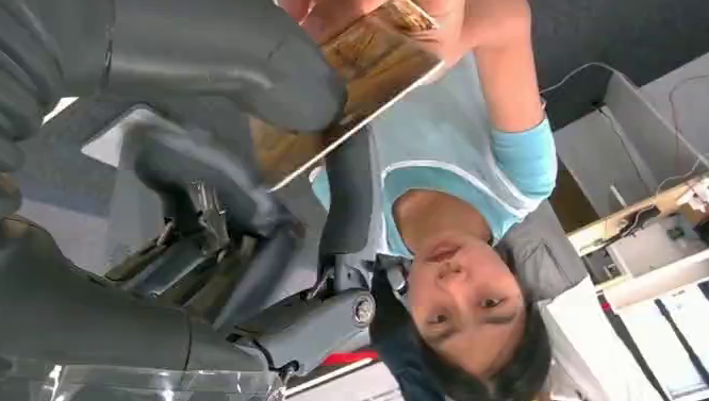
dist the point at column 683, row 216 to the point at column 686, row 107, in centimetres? 56.1 cm
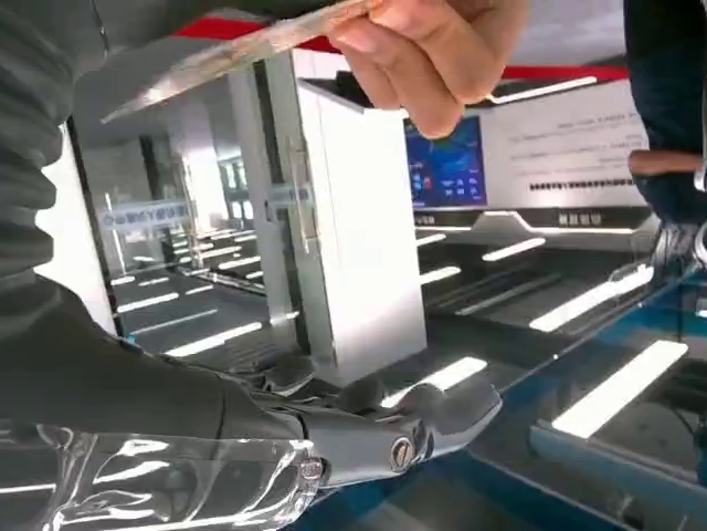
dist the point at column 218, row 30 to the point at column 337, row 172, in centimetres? 217.5 cm
